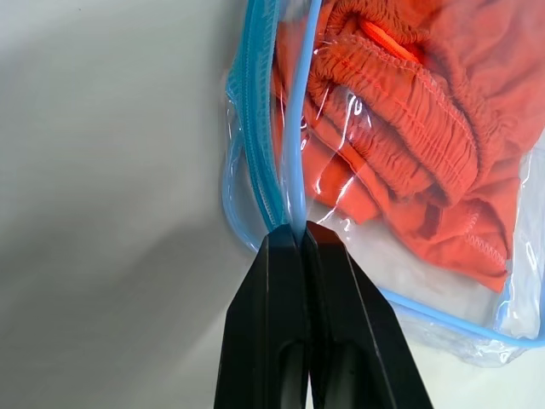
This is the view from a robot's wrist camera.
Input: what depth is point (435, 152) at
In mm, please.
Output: roughly 126mm
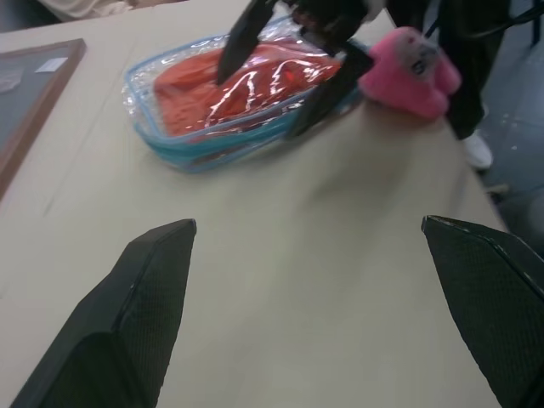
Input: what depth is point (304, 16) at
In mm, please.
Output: roughly 224mm
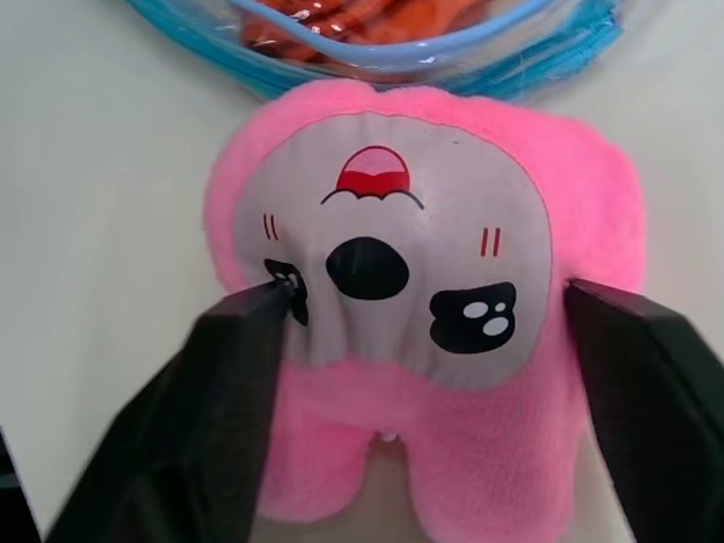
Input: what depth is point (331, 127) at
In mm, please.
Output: roughly 96mm
